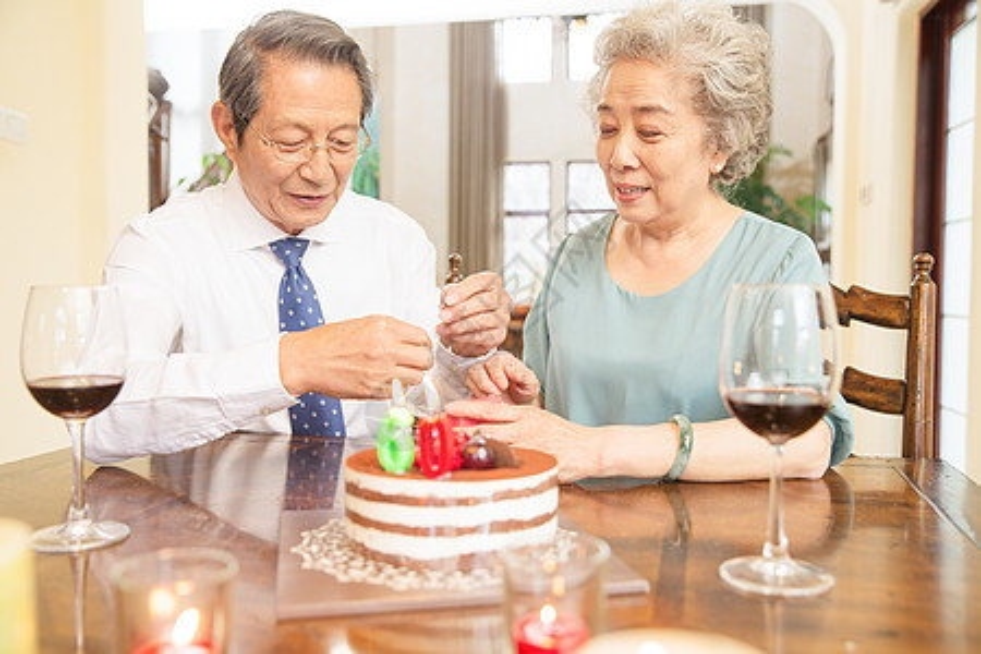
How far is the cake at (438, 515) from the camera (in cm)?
80.9
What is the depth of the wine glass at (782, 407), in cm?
81.2
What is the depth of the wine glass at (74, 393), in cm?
90.5
